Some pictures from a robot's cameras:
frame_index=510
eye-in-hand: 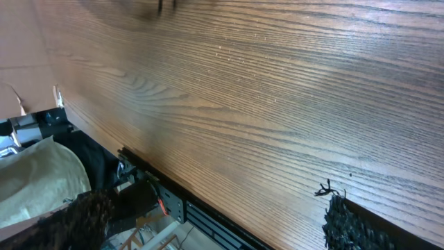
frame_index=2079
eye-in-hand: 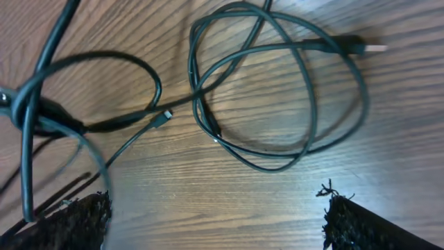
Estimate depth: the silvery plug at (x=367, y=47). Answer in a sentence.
The camera sees the silvery plug at (x=367, y=47) at a depth of 0.150 metres.
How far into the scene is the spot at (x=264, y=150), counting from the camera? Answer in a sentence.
Measured from the camera, the spot at (x=264, y=150) is 0.214 metres away.
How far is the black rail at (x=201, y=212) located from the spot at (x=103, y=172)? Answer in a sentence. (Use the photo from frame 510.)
A string stretched from the black rail at (x=201, y=212) to the spot at (x=103, y=172) would measure 0.876 metres.
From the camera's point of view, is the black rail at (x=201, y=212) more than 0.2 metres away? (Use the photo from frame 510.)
Yes.
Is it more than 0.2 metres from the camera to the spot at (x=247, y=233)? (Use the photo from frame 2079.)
Yes.
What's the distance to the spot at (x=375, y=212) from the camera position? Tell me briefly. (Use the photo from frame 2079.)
The spot at (x=375, y=212) sits 0.194 metres from the camera.
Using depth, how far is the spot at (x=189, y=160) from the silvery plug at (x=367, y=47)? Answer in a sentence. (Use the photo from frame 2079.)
The distance from the spot at (x=189, y=160) to the silvery plug at (x=367, y=47) is 0.197 metres.
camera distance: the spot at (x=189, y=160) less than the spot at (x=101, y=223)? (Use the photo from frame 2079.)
No.
